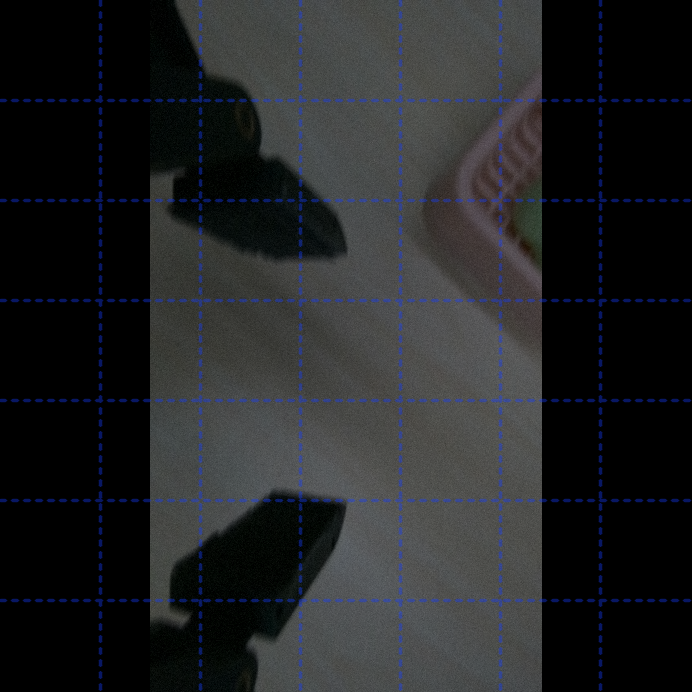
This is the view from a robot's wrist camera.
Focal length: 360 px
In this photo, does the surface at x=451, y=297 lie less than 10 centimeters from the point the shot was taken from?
No.
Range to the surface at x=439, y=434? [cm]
~18.4 centimeters.
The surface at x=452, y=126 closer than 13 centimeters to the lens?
No.
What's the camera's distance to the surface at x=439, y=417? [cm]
~18.3 centimeters.
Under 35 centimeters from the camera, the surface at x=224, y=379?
Yes.
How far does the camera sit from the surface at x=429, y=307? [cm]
~18.0 centimeters.
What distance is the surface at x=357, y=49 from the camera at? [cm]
~16.8 centimeters.
